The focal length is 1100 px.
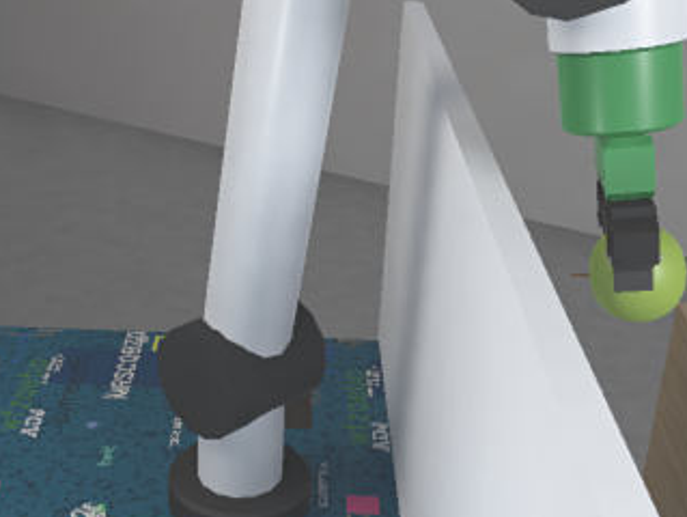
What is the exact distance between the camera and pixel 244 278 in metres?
0.878

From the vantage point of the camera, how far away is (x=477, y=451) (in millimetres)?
635

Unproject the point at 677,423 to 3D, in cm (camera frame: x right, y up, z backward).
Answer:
(51.4, -25.4, -174.5)

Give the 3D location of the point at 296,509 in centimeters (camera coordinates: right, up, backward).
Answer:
(-4.2, -22.3, -98.2)

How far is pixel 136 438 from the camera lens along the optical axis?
1.111 meters

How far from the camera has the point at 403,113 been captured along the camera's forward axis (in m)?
1.128

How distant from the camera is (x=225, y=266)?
34.70 inches

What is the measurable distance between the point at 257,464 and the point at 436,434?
0.222m

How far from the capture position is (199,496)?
3.198 ft

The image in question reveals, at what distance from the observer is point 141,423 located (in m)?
1.136

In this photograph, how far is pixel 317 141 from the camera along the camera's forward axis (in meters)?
0.833

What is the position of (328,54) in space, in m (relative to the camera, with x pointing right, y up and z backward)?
(-0.011, 0.146, -0.796)

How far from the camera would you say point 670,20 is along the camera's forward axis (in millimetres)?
610
